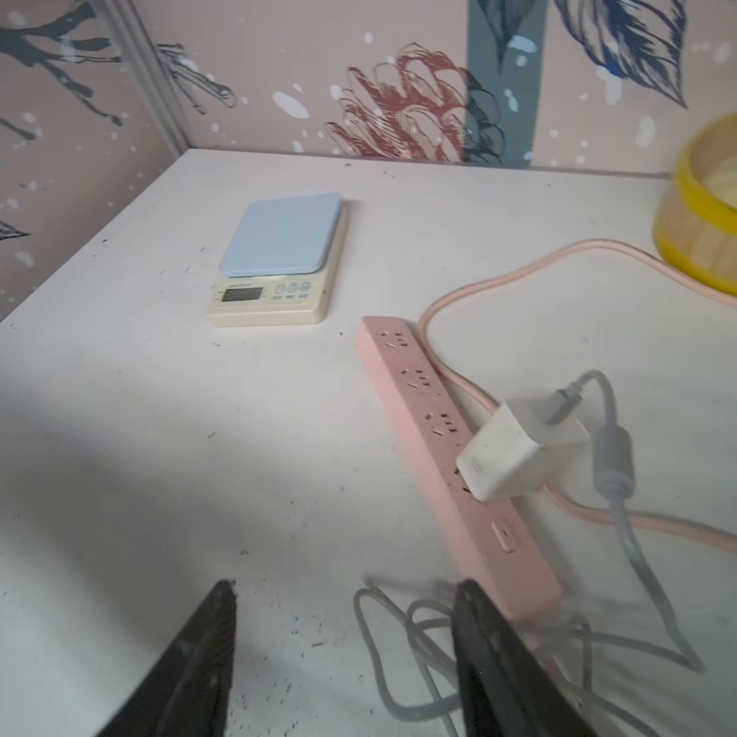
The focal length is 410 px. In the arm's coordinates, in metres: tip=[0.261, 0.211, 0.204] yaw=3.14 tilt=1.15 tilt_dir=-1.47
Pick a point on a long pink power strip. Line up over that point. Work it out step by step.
Long pink power strip: at (496, 554)
Where the gripper would land: (416, 676)
Offset right in the picture ≈ 0.055 m
Offset up in the picture ≈ 0.050 m
Picture right, in the arm's axes = (cos(yaw), sin(yaw)) = (cos(3.14), sin(3.14)) = (-1.000, 0.002)
Picture up, in the arm's axes = (-sin(yaw), cos(yaw)) = (-0.002, -1.000)
Move = offset right × picture right + offset up × picture up = 0.055 × (-1.000, 0.002) + 0.050 × (-0.002, -1.000) = (-0.055, -0.050) m
Target = tip + move = (0.261, 0.211) + (-0.055, -0.050) = (0.206, 0.161) m
Length of the move = √((-0.055)² + (-0.050)²) = 0.074 m
Lined up already (within 0.02 m)? 0.074 ≥ 0.02, so no
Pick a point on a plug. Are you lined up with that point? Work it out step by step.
Plug: at (513, 454)
Where the gripper would land: (416, 676)
Offset right in the picture ≈ 0.070 m
Offset up in the picture ≈ 0.088 m
Picture right, in the arm's axes = (cos(yaw), sin(yaw)) = (cos(3.14), sin(3.14)) = (-1.000, 0.002)
Picture up, in the arm's axes = (-sin(yaw), cos(yaw)) = (-0.002, -1.000)
Move = offset right × picture right + offset up × picture up = 0.070 × (-1.000, 0.002) + 0.088 × (-0.002, -1.000) = (-0.070, -0.088) m
Target = tip + move = (0.261, 0.211) + (-0.070, -0.088) = (0.191, 0.123) m
Length of the move = √((-0.070)² + (-0.088)²) = 0.112 m
Lined up (within 0.02 m)? 0.112 ≥ 0.02, so no
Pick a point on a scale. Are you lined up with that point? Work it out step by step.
Scale: at (279, 262)
Where the gripper would land: (416, 676)
Offset right in the picture ≈ -0.107 m
Offset up in the picture ≈ 0.341 m
Picture right, in the arm's axes = (cos(yaw), sin(yaw)) = (cos(3.14), sin(3.14)) = (-1.000, 0.002)
Picture up, in the arm's axes = (-sin(yaw), cos(yaw)) = (-0.002, -1.000)
Move = offset right × picture right + offset up × picture up = -0.107 × (-1.000, 0.002) + 0.341 × (-0.002, -1.000) = (0.106, -0.341) m
Target = tip + move = (0.261, 0.211) + (0.106, -0.341) = (0.367, -0.130) m
Length of the move = √(0.106² + (-0.341)²) = 0.357 m
Lined up (within 0.02 m)? 0.357 ≥ 0.02, so no
